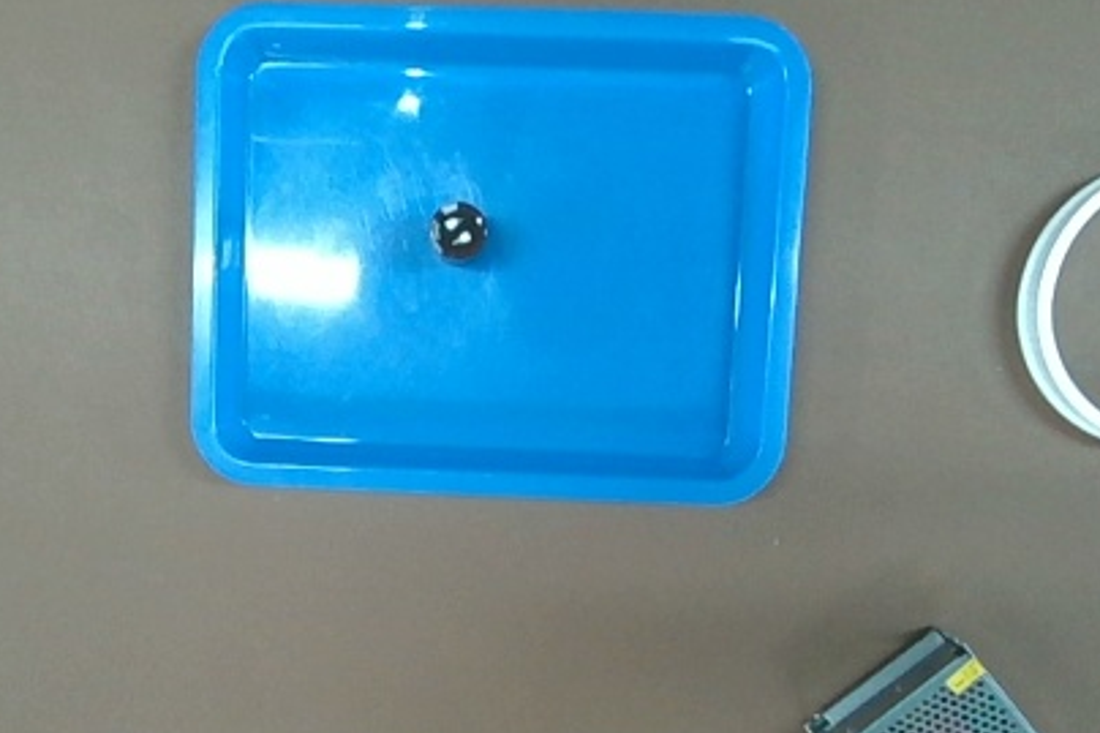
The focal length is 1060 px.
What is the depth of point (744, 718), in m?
0.639
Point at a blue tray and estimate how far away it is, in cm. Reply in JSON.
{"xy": [499, 31], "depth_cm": 57.1}
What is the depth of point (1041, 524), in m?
0.620
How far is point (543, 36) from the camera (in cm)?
57.1
